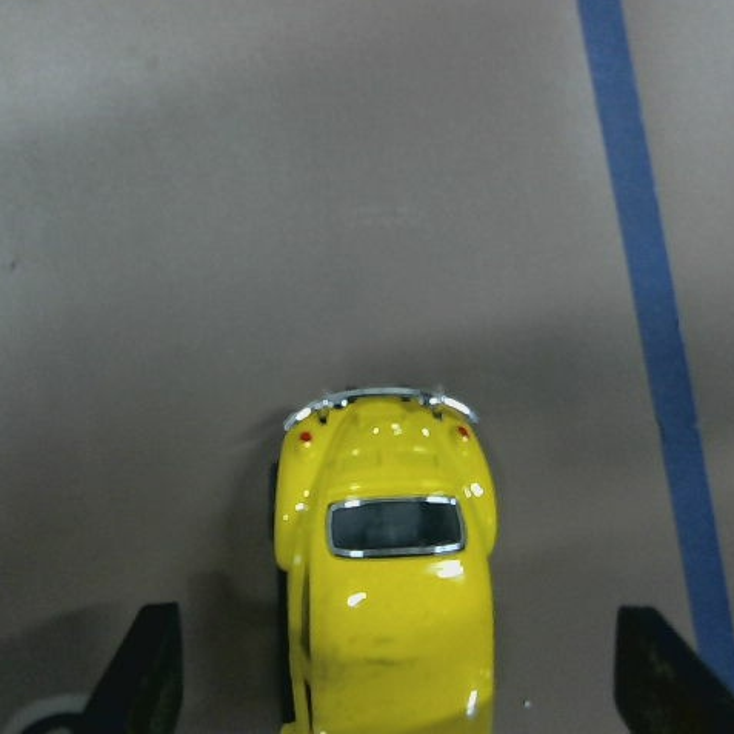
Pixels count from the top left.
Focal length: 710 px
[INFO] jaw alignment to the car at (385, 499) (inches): 0.1 to the left and 1.3 up
